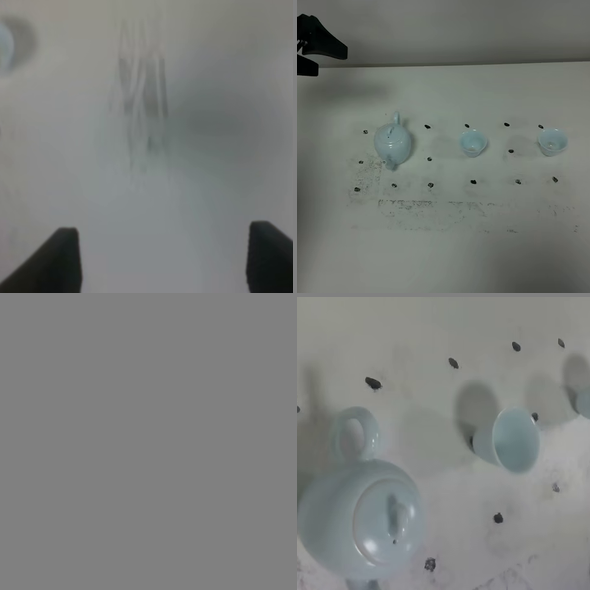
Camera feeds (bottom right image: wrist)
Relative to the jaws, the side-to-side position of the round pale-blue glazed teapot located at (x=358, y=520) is 0.039 meters left.
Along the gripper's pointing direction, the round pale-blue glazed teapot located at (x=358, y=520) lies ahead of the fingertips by 0.144 meters.
